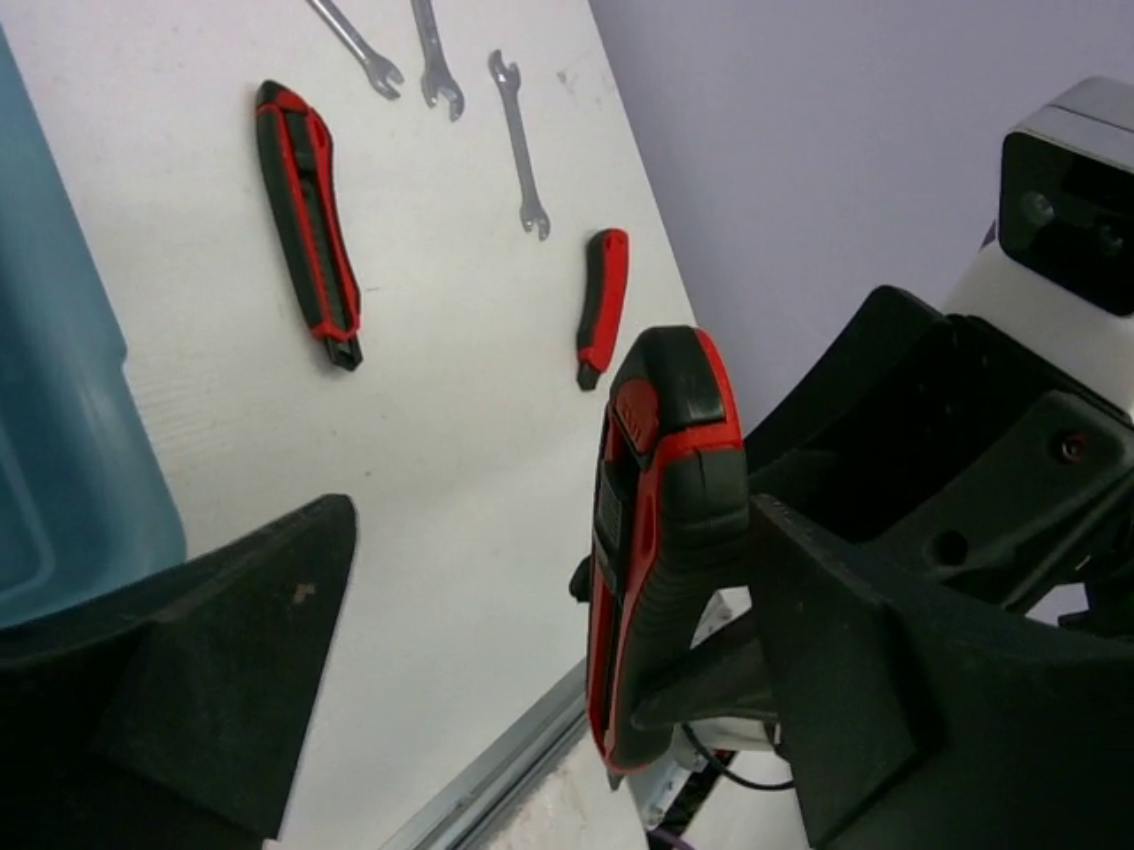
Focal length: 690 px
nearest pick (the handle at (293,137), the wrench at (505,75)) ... The handle
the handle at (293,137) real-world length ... 6 inches
